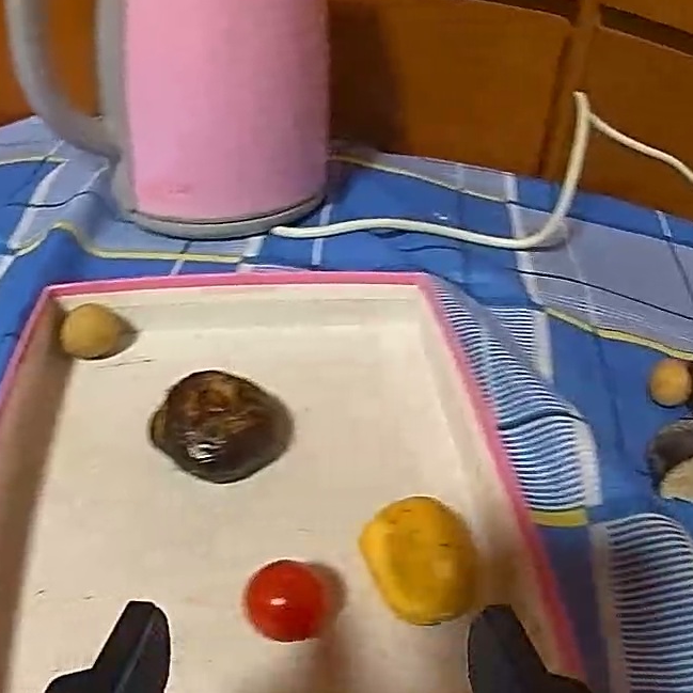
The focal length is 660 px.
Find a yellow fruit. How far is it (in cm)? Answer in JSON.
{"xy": [419, 561], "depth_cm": 20.9}
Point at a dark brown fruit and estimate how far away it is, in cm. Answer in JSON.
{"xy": [219, 425], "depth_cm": 24.5}
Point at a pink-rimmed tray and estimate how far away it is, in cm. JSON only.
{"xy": [0, 446], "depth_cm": 23.5}
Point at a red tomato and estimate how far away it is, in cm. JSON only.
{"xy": [285, 601], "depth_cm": 19.6}
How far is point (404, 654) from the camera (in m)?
0.208
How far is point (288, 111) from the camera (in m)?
0.354
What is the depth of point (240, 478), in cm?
25.6
